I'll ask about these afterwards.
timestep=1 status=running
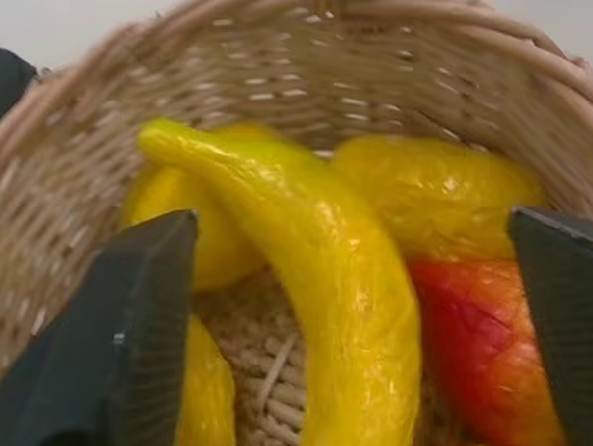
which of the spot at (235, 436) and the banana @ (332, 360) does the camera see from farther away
Probably the spot at (235, 436).
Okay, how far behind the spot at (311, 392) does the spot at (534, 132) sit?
The gap is 29 mm.
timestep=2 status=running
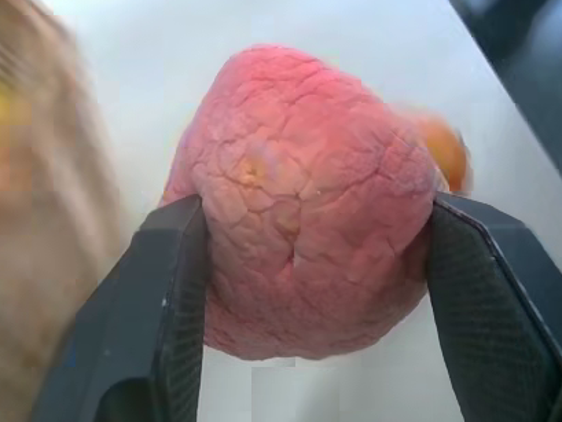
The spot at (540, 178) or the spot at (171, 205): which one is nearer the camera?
It's the spot at (171, 205).
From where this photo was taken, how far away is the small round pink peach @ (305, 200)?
Close to 83 mm.
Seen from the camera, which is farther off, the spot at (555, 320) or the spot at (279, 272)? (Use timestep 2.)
That would be the spot at (279, 272).
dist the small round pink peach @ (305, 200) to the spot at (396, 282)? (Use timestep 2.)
Roughly 22 mm.
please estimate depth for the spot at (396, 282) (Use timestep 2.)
About 91 mm.
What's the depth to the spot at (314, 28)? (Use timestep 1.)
That's 217 mm.
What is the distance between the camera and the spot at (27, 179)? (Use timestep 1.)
Roughly 223 mm.
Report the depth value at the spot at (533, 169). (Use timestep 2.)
I'd say 259 mm.
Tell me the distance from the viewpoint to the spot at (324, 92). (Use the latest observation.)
It's 89 mm away.
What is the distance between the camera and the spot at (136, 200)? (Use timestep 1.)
239 mm or so.
